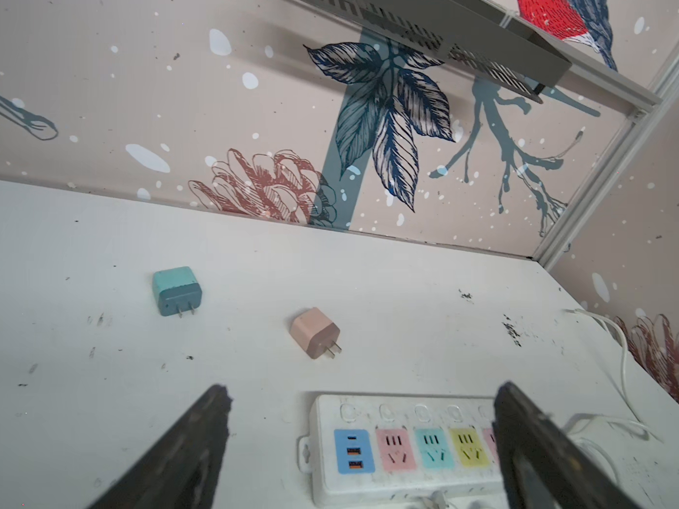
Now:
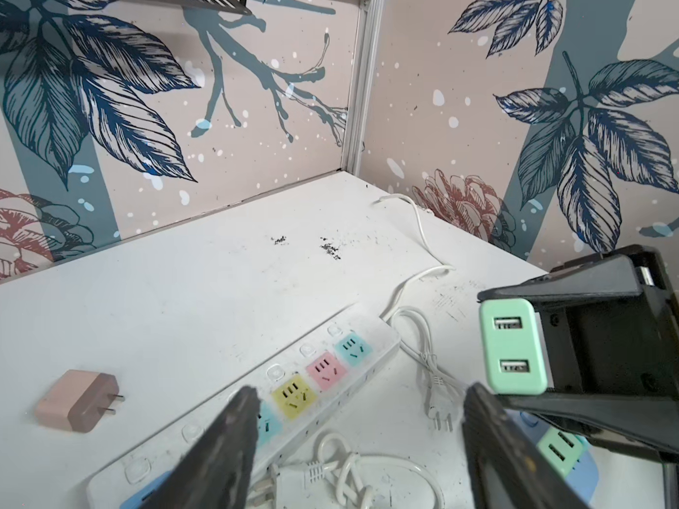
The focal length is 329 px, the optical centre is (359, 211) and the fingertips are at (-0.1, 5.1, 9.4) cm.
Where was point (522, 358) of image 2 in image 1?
out of view
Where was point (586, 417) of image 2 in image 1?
out of view
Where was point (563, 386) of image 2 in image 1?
out of view
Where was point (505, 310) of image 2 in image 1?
out of view
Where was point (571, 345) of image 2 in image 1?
out of view
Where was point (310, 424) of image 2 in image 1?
[476, 485]
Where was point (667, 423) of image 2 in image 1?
out of view
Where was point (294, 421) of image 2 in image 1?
[466, 469]
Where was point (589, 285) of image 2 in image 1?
out of view
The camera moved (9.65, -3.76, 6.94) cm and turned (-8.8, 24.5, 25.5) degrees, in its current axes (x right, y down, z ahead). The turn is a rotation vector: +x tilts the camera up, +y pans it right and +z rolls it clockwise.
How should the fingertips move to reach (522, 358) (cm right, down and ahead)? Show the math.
Same point in image 1: out of view, so can't triangulate
Depth ≈ 15.2 cm
Right of the camera ≈ 7.5 cm
Down from the camera ≈ 6.4 cm
Offset = (right, down, depth) - fingertips = (7.5, 6.4, 15.2) - (-0.1, 5.1, 9.4) = (7.6, 1.3, 5.8) cm
Would closing now pinch that exact spot? no
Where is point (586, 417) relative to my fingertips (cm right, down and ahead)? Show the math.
Same point in image 1: out of view, so can't triangulate
Depth ≈ 14.7 cm
Right of the camera ≈ 10.1 cm
Down from the camera ≈ 8.7 cm
Offset = (right, down, depth) - fingertips = (10.1, 8.7, 14.7) - (-0.1, 5.1, 9.4) = (10.2, 3.6, 5.3) cm
Would closing now pinch that exact spot? no
